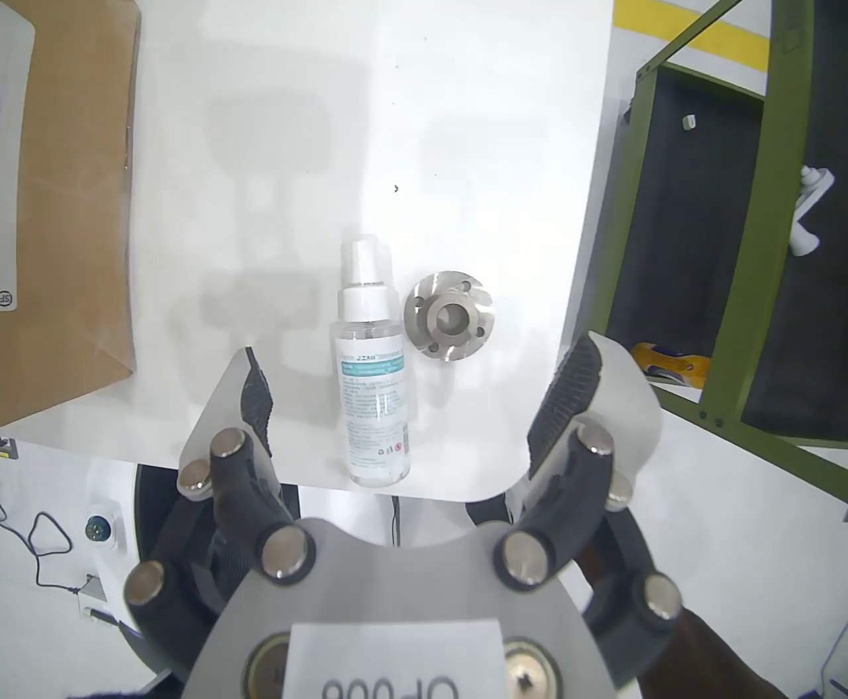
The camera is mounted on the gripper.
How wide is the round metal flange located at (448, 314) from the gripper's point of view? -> 0.056 meters
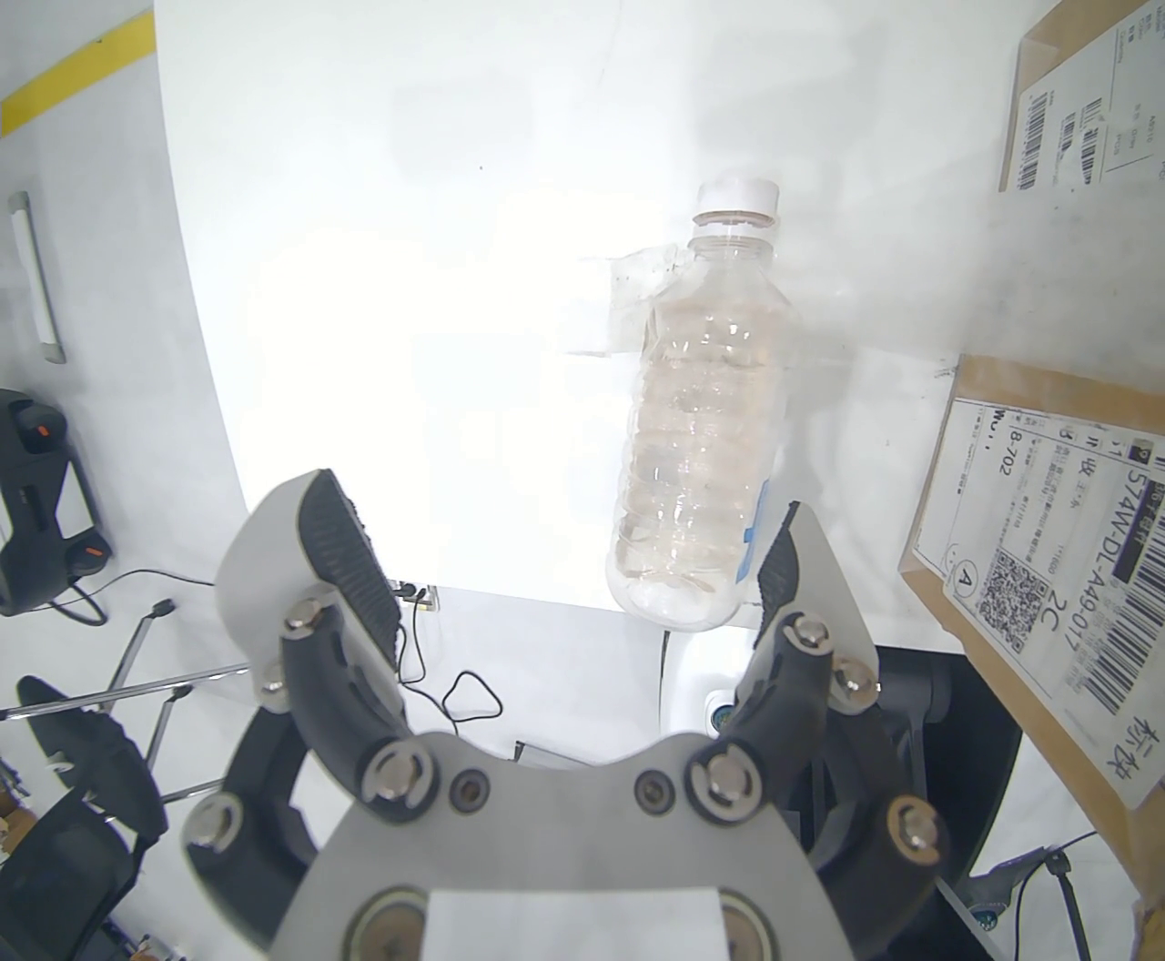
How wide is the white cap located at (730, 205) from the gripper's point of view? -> 0.019 meters
